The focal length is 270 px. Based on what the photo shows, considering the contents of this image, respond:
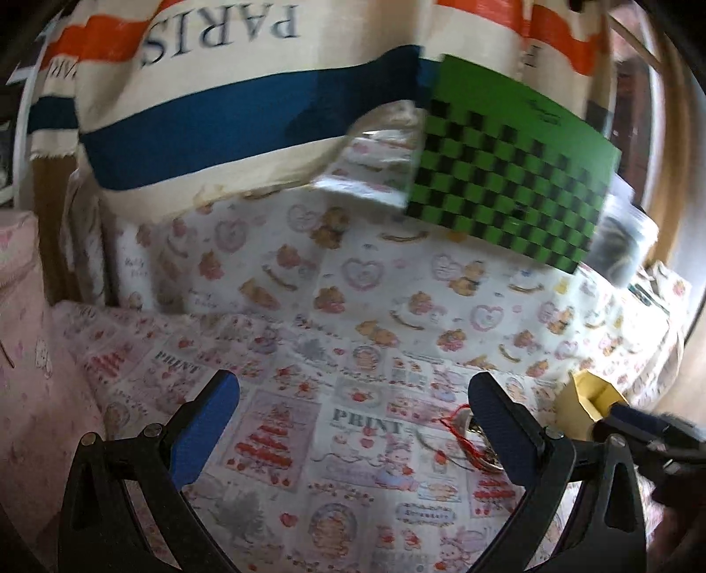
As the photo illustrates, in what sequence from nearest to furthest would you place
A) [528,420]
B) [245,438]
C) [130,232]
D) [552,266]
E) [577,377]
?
1. [528,420]
2. [245,438]
3. [552,266]
4. [577,377]
5. [130,232]

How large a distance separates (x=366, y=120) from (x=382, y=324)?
0.605 ft

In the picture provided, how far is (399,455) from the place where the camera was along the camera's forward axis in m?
0.165

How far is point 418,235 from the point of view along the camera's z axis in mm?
217

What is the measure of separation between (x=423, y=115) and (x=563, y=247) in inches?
6.20

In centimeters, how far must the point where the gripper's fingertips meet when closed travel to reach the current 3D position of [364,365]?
11.8

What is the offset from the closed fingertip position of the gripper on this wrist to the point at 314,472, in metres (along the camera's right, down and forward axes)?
(-0.023, 0.080, 0.016)

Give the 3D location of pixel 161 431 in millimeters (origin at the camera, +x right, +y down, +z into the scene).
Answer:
(-58, 42, 60)

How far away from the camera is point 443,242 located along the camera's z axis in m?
0.217

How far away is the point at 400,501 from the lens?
0.134 metres

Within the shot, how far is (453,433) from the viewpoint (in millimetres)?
191

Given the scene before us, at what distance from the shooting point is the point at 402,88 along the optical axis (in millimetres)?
150

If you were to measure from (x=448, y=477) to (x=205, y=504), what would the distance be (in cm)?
16.4

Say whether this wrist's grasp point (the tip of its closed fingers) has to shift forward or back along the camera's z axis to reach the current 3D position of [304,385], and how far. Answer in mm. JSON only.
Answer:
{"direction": "forward", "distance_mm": 78}

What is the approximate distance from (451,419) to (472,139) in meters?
0.222

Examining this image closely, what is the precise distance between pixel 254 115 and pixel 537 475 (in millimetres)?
245

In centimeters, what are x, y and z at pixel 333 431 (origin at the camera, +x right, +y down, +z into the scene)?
(-1.3, 9.7, 17.6)

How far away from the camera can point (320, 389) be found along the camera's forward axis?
0.683 feet

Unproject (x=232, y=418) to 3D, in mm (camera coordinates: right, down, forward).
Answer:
(-86, 91, 169)

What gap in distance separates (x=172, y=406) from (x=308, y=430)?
0.108 meters

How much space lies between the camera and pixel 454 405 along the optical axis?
0.220m

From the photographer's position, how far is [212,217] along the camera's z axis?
0.230 meters

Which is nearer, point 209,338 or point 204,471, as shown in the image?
point 204,471

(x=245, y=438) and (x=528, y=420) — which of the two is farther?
(x=245, y=438)

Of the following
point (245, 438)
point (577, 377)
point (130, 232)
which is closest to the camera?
point (245, 438)

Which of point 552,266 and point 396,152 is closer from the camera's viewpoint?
point 552,266

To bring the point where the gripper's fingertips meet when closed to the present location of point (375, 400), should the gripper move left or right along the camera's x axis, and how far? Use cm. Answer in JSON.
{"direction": "right", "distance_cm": 2.0}
